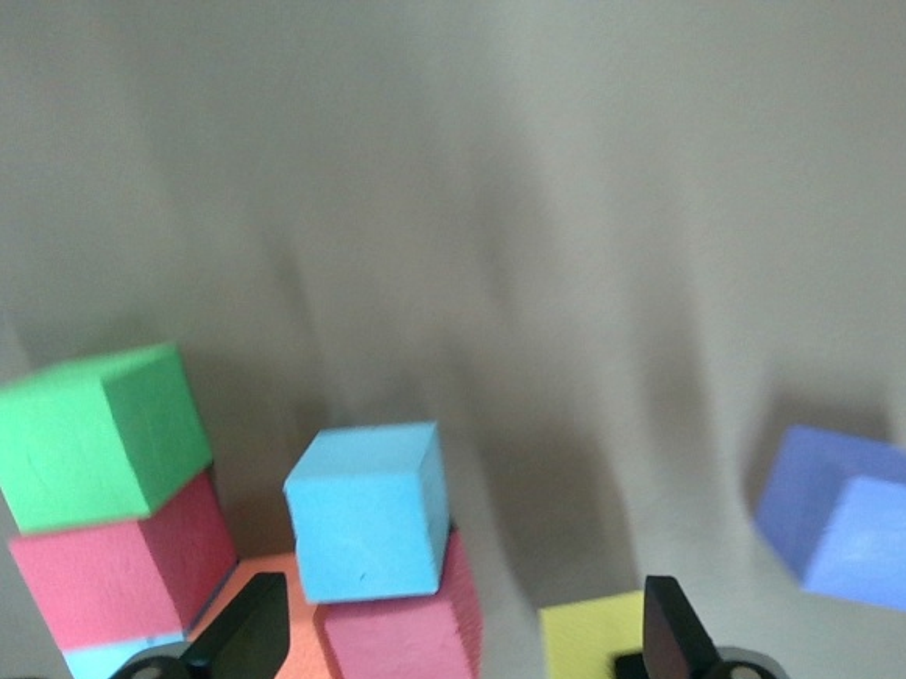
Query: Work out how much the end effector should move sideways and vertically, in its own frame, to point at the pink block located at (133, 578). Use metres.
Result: Left 0.155 m, down 0.034 m
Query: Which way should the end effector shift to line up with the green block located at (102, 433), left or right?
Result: Left
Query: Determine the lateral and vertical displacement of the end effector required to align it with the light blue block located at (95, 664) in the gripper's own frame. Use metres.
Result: Left 0.180 m, down 0.080 m
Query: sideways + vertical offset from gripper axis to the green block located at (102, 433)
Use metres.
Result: Left 0.155 m, up 0.033 m
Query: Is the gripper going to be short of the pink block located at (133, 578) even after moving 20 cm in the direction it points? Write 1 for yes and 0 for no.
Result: 0
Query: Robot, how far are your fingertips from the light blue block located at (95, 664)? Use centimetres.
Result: Approximately 22.5 cm
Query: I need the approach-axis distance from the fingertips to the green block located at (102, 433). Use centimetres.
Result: Approximately 8.5 cm
